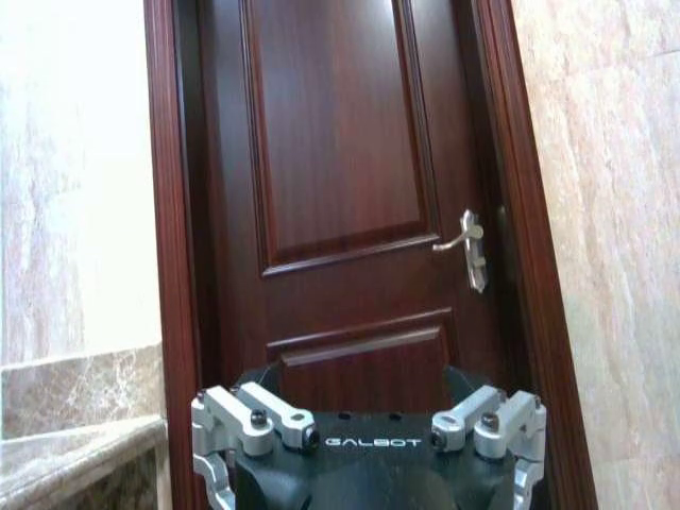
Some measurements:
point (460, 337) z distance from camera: 80.8 cm
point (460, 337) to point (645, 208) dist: 41.8 cm
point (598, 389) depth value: 67.7 cm
